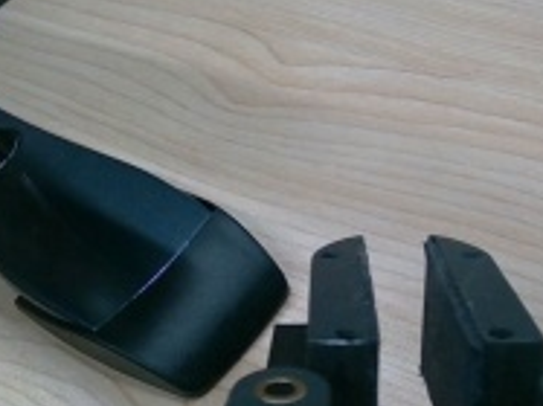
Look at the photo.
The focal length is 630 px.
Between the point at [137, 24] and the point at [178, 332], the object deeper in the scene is the point at [137, 24].
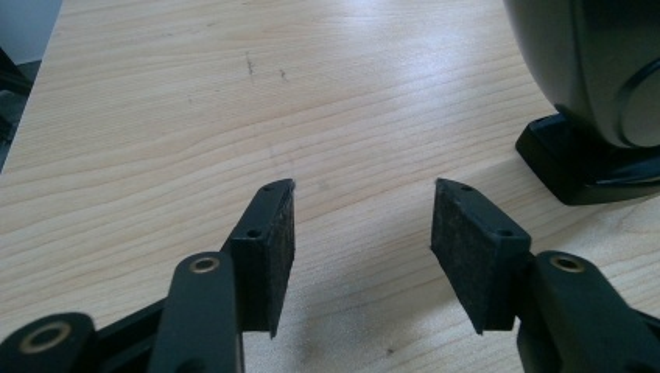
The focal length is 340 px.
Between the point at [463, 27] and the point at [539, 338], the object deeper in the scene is the point at [463, 27].
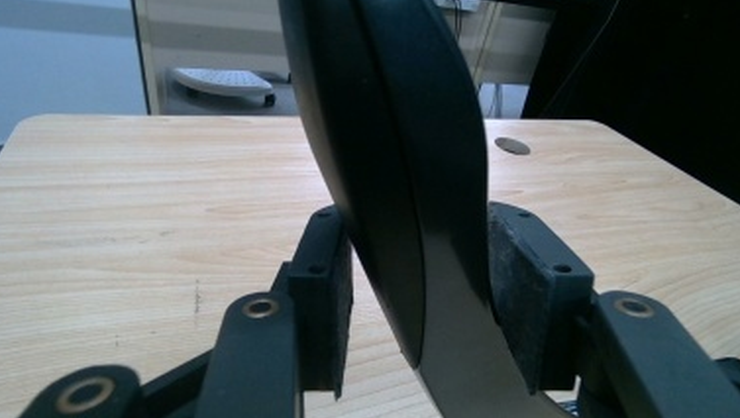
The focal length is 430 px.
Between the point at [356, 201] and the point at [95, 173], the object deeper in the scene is the point at [95, 173].
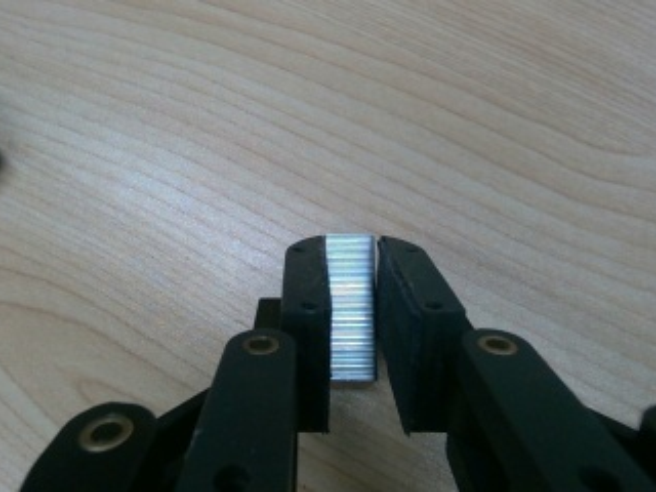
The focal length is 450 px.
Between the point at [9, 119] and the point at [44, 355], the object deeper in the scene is the point at [9, 119].
